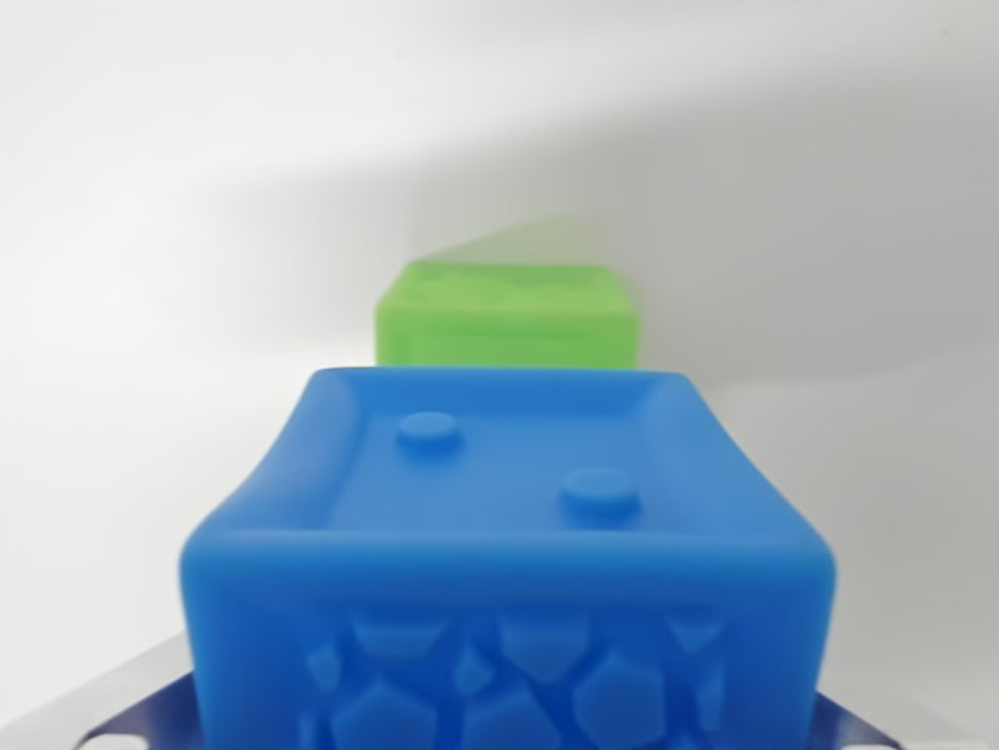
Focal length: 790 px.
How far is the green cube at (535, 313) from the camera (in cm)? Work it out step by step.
True size ~ 5.4 cm
Endpoints: (376, 312), (637, 315)
Size in the image = sqrt((637 - 376)**2 + (315 - 312)**2) = 261 px
Depth = focal length * true size / size in the image = 790 * 5.4 / 261 = 16.3 cm
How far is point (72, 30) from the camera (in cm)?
19.7
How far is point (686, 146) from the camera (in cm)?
20.3
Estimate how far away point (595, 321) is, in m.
0.16
